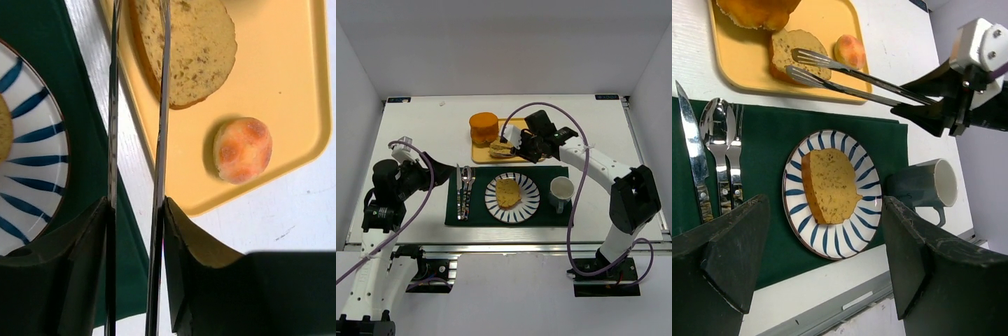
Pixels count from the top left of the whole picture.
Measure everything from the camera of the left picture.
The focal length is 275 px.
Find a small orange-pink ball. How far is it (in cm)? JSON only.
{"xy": [242, 150], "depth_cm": 26.1}
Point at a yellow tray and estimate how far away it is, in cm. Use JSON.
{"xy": [294, 84], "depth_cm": 30.0}
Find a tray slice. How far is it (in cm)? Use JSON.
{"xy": [195, 49], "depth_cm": 23.0}
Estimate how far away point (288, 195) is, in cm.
34.8
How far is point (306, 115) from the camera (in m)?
0.317
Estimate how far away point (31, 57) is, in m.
0.204
